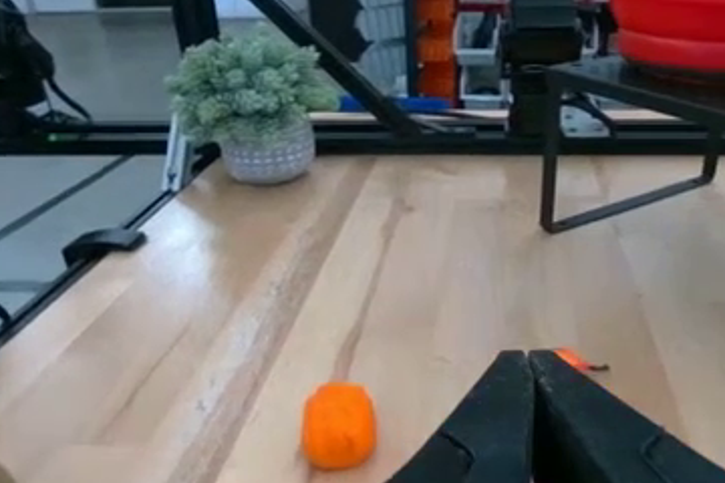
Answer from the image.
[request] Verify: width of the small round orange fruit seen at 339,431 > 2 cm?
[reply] yes
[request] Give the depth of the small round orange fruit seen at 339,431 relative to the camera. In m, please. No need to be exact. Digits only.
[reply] 0.31
